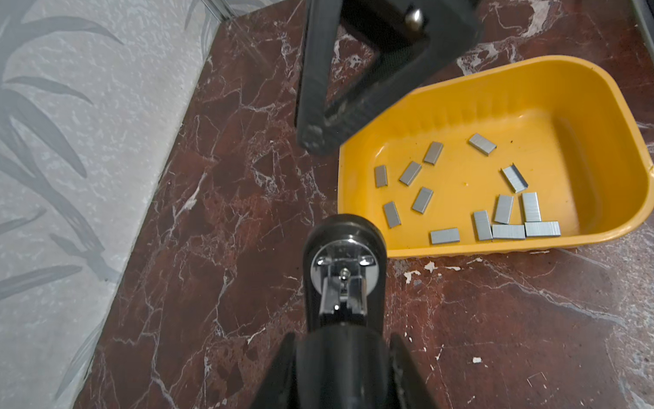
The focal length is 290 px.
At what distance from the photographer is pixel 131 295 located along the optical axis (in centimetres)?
47.6

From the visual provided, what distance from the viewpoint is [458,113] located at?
311mm

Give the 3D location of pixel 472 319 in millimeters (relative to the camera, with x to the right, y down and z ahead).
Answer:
(133, 97, 261)

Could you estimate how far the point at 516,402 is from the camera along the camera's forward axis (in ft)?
0.76

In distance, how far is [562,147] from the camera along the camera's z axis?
27.2 cm

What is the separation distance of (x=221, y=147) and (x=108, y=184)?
0.20 m

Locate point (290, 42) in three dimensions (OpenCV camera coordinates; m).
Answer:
(-0.068, -0.288, 0.539)

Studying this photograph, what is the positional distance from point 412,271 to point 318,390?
248 mm

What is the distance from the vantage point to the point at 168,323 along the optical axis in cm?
42.4

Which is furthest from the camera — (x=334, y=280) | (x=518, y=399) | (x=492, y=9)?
(x=492, y=9)

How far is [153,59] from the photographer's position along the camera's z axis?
1.947 feet

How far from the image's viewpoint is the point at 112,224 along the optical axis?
52.7cm

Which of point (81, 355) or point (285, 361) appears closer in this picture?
point (285, 361)

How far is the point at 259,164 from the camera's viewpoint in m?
0.46

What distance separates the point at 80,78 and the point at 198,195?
261mm

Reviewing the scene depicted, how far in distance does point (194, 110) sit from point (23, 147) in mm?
249

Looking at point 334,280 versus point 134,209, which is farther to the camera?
point 134,209

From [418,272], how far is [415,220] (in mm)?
52

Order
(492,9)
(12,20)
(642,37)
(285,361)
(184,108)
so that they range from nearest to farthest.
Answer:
(285,361), (642,37), (492,9), (12,20), (184,108)

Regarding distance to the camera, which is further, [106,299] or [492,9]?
[106,299]

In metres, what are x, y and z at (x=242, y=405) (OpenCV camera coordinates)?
(-0.089, 0.201, 0.334)

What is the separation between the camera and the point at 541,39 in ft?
1.05

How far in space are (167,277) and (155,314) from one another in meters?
0.05
